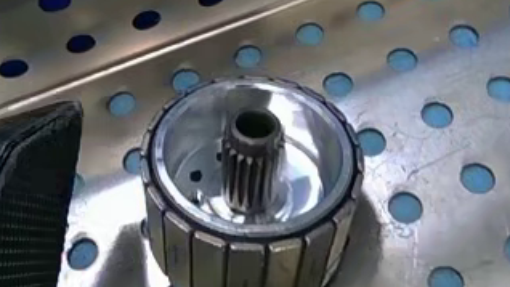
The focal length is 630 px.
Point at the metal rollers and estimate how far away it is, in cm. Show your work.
Location: (247, 196)
Opposite edges: (146, 197), (356, 197)
Apparent size = 356 - 146 = 210 px
Actual size ≈ 3.2 cm
Depth = focal length · actual size / apparent size = 630 · 3.2 / 210 = 9.6 cm
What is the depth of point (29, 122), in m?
0.09
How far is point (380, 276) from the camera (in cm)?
10.8
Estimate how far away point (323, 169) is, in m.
0.10
